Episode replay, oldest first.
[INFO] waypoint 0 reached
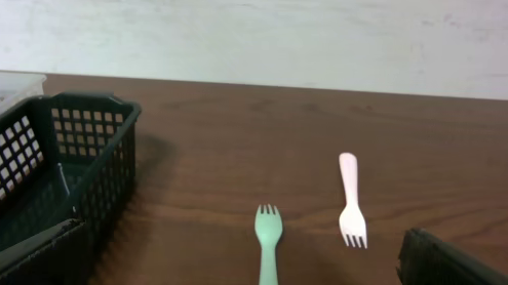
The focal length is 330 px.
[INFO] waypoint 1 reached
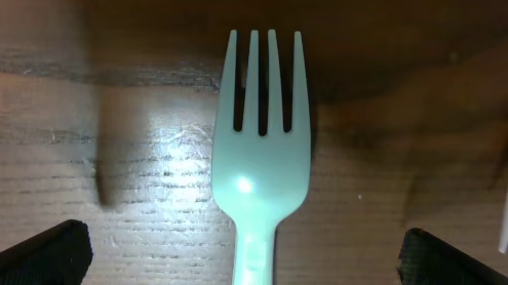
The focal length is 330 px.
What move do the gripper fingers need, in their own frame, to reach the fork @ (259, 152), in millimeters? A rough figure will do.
Shift 4 mm to the right, 30 mm up and 4 mm forward.
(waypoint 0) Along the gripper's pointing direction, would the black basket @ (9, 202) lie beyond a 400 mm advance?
Nope.
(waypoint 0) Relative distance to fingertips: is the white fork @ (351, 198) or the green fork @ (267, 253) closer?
That's the green fork.
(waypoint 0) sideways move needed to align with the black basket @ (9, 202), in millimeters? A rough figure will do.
Roughly 227 mm to the left.
